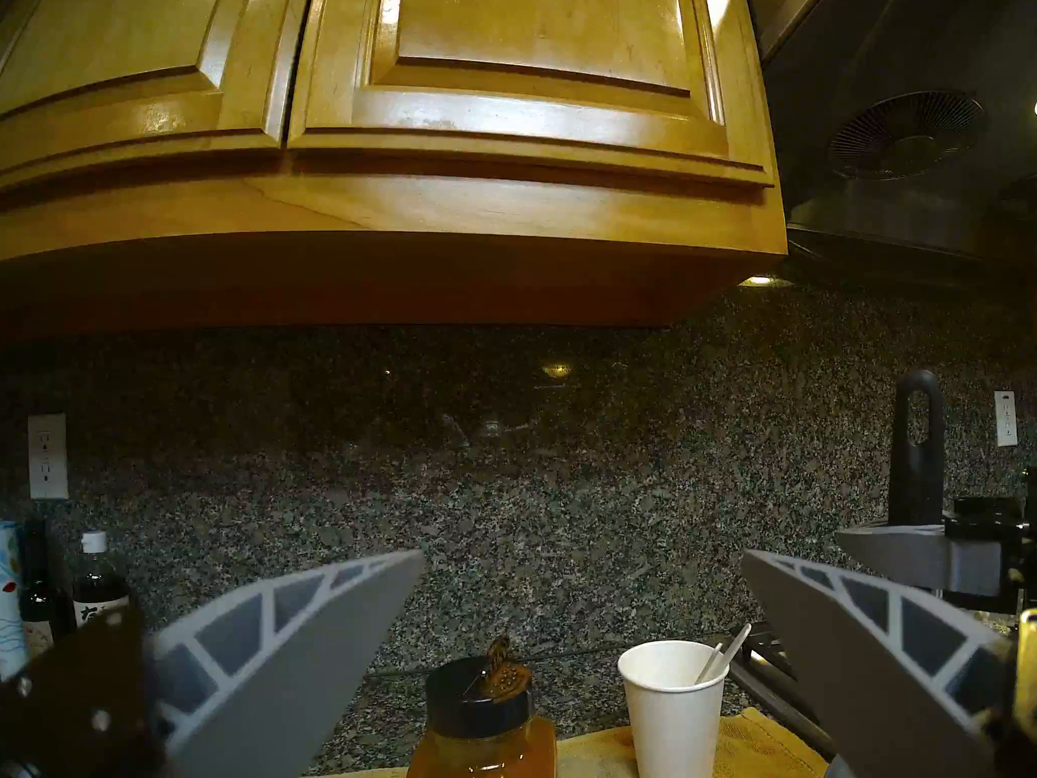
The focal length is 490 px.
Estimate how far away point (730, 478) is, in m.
0.73
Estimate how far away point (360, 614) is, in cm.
8.9
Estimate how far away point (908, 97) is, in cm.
48.3
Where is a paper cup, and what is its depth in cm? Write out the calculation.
Location: (673, 714)
Edge pixels: (632, 729), (720, 713)
Size in pixels = √((720 − 632)² + (729 − 713)²) = 89 px
True size ≈ 6.8 cm
Distance = focal length × true size / size in pixels = 490 × 6.8 / 89 = 37.4 cm
